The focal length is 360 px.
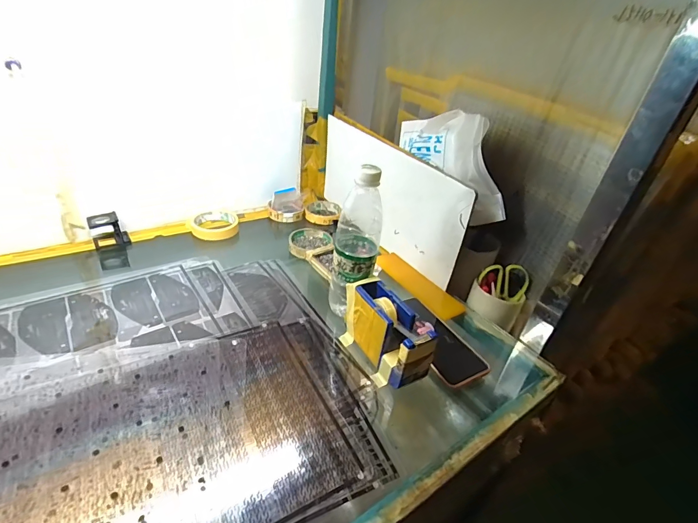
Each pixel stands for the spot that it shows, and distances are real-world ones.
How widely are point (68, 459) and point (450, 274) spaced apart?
53.7cm

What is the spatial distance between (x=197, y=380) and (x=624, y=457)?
1.241m

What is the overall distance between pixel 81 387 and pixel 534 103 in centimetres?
71.8

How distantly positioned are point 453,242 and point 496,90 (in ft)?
0.910

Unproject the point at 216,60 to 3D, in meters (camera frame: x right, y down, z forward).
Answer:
(-0.303, -0.462, 0.830)

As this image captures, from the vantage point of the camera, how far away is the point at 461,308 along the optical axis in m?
0.612

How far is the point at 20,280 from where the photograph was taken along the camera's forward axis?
2.049 feet

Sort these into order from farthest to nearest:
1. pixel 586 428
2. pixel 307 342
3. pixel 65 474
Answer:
pixel 586 428
pixel 307 342
pixel 65 474

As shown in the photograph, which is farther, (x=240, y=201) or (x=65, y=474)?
(x=240, y=201)

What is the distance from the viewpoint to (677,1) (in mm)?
399

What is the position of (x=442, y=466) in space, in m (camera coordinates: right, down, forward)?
(0.098, 0.215, 0.381)

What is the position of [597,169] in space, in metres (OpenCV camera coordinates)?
(0.329, -0.122, 0.480)

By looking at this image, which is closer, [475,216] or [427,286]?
[475,216]

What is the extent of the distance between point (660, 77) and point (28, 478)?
703 mm

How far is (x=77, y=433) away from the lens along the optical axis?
360 millimetres

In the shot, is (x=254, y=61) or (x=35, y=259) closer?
(x=35, y=259)

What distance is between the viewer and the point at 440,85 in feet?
2.432

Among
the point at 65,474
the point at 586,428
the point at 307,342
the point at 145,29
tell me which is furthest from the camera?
the point at 586,428

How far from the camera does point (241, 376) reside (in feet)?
1.443

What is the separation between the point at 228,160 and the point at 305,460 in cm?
73.0

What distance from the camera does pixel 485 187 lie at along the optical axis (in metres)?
0.565

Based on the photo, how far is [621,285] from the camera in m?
0.485

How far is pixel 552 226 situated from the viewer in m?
0.562
